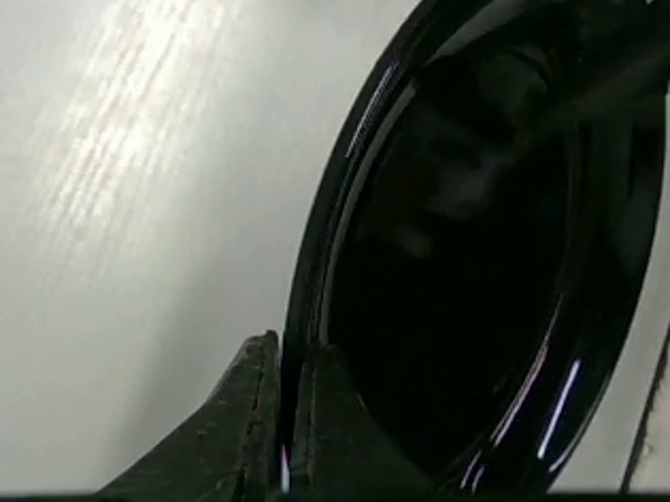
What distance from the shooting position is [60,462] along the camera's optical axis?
0.36m

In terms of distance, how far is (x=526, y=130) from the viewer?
0.20 m

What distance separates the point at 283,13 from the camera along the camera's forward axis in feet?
1.33

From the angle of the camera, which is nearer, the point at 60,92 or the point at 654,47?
the point at 654,47

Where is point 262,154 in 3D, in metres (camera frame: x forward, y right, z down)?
(0.398, -0.034, -0.046)

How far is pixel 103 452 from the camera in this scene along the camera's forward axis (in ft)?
1.21

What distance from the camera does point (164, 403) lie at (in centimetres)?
37.7

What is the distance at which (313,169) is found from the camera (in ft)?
1.33

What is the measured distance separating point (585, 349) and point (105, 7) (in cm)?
27.1

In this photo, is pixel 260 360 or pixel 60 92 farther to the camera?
pixel 60 92

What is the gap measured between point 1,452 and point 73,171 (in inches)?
4.94

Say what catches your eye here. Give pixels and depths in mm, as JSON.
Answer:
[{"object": "plate", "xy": [481, 239], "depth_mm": 199}]

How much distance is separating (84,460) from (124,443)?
0.02 m

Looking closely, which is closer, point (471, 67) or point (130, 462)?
point (471, 67)

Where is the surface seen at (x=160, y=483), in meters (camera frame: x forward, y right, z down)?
(0.084, -0.018, 0.024)

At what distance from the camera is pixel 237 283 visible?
391mm

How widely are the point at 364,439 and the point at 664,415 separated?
40.4 cm

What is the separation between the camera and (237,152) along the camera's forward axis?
395 mm
